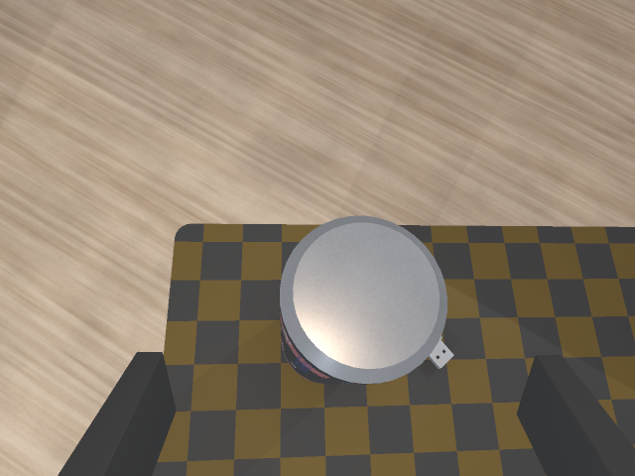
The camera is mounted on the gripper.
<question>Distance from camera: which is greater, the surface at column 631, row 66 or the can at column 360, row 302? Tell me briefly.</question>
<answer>the surface at column 631, row 66</answer>
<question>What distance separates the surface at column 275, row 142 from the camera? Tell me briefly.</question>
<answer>0.295m from the camera.</answer>
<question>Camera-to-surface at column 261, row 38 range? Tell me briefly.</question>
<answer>0.325m, roughly.</answer>
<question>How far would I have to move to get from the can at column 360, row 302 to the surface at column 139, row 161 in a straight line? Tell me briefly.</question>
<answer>Around 0.218m, point to point.</answer>
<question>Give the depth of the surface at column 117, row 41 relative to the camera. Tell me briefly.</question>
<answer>Estimated at 0.313m.</answer>
